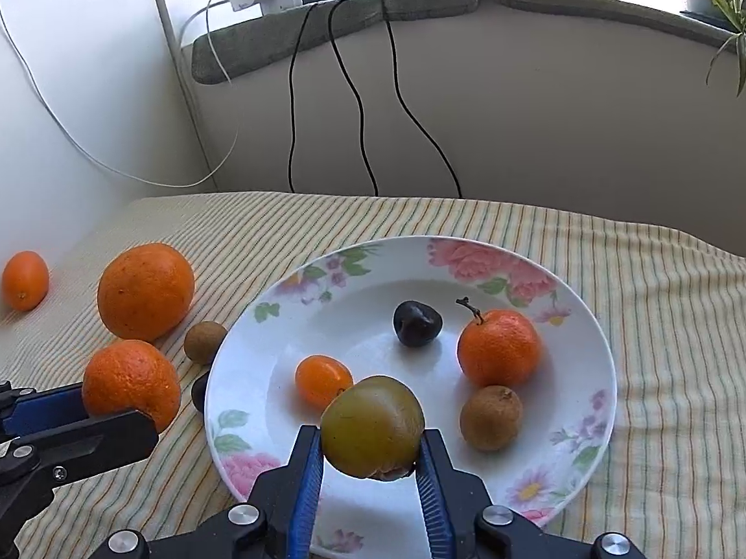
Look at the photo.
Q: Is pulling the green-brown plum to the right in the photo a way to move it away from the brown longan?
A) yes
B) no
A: B
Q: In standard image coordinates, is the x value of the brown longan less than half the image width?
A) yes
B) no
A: B
